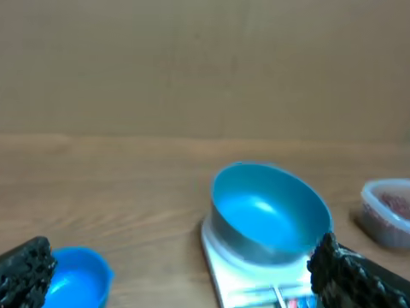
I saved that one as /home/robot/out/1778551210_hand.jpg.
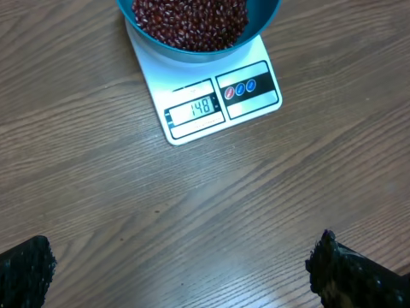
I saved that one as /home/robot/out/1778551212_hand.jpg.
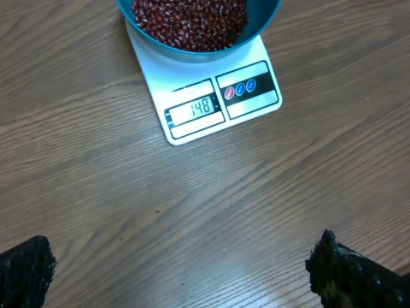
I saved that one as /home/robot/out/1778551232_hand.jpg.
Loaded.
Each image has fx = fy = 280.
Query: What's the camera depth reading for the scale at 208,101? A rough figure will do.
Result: 34 centimetres
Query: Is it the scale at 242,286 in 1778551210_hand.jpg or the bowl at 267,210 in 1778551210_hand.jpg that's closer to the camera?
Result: the scale
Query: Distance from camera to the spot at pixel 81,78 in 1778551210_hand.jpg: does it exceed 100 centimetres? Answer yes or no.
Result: no
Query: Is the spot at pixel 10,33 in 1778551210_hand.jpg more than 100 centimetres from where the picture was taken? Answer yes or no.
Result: no
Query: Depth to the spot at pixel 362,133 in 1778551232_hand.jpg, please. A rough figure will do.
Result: 38 centimetres
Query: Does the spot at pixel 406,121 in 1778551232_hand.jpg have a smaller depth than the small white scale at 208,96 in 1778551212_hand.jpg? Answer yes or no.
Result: no
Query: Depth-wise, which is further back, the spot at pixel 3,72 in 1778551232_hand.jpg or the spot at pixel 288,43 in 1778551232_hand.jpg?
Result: the spot at pixel 288,43 in 1778551232_hand.jpg
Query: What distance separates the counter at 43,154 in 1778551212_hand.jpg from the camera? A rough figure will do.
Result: 32 centimetres
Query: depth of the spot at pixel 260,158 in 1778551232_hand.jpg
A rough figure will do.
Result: 36 centimetres
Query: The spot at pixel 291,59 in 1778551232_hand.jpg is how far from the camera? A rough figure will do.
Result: 37 centimetres
